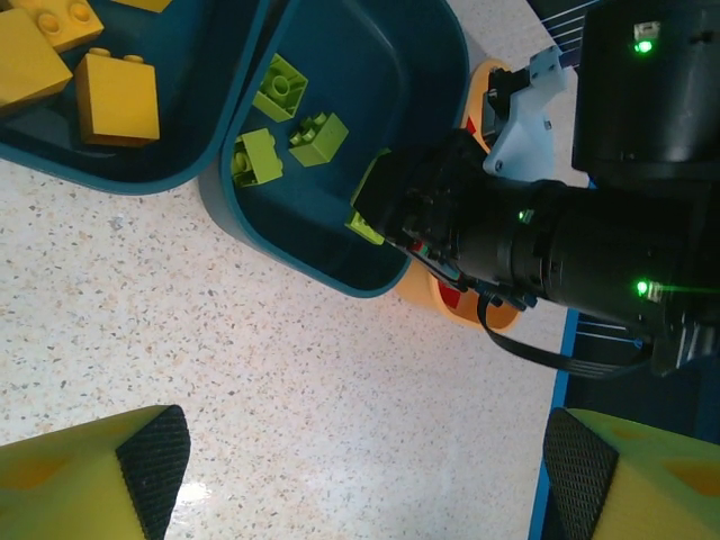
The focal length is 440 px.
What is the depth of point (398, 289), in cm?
40.7
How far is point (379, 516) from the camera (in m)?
0.42
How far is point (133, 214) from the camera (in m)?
0.26
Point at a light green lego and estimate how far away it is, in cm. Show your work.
Position in the image: (281, 92)
Opposite edges: (270, 116), (293, 67)
Size in pixels = √((293 - 270)² + (116 - 67)²) = 54 px
Physical size ≈ 3.7 cm
Distance = focal length · physical size / size in pixels = 440 · 3.7 / 54 = 30.1 cm
